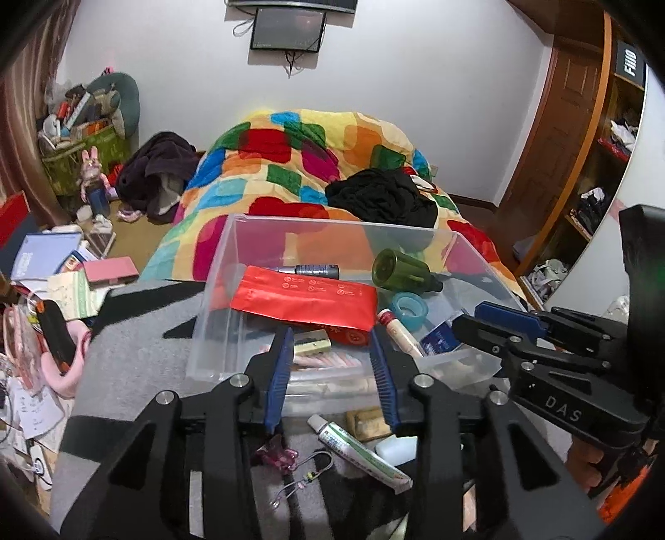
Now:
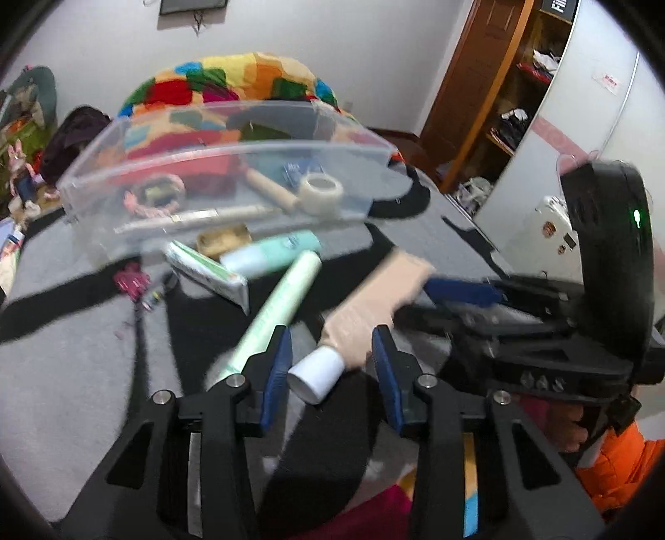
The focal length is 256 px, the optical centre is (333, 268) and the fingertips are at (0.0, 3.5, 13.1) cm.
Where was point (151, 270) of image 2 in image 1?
[297, 442]
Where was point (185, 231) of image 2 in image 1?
[332, 399]
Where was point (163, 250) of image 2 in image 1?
[312, 425]
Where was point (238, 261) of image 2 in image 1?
[396, 451]
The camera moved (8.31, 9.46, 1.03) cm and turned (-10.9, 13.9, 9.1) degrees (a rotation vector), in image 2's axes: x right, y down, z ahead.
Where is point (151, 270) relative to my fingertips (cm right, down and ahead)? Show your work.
Same point in image 1: (297, 442)
Lens distortion: too large to triangulate
Depth ≈ 14.6 cm
Right of the camera ≈ -12.7 cm
Down from the camera ≈ 0.1 cm
From the fingertips = (right, down, depth) - fingertips = (-12.7, 0.1, 14.6) - (0.0, 3.5, 13.1) = (-12.7, -3.4, 1.5) cm
Between the fingers? no
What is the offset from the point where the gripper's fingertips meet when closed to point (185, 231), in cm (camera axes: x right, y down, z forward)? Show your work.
Same point in image 1: (332, 399)
Lens distortion: too large to triangulate
Depth ≈ 16.3 cm
Right of the camera ≈ -10.7 cm
Down from the camera ≈ -2.7 cm
From the fingertips = (right, down, depth) - fingertips = (-10.7, -2.7, 16.3) - (0.0, 3.5, 13.1) = (-10.7, -6.2, 3.2) cm
Between the fingers? no
